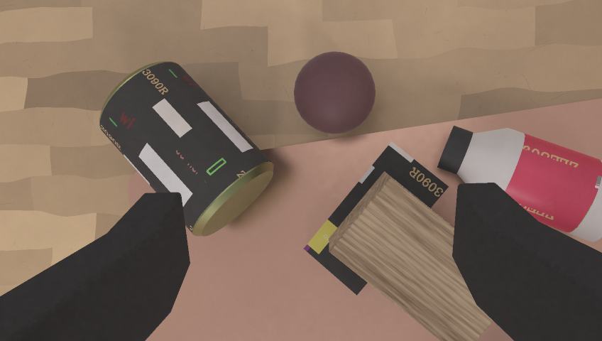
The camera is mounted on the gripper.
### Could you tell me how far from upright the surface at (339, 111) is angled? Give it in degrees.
Roughly 52 degrees.

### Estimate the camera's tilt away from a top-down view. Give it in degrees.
Roughly 12 degrees.

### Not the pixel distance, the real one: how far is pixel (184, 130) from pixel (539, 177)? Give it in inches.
Roughly 8.8 in.

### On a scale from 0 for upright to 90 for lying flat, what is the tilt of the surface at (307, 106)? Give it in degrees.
Roughly 47 degrees.

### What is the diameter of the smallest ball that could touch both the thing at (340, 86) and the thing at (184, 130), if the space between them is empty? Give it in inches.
Roughly 1.4 in.

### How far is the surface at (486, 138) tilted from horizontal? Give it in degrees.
Roughly 50 degrees.

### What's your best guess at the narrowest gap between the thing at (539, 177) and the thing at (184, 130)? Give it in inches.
Roughly 4.4 in.

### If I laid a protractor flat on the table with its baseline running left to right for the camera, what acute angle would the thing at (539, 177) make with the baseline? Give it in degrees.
Roughly 22 degrees.

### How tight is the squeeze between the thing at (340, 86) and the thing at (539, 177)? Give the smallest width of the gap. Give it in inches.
Roughly 2.2 in.

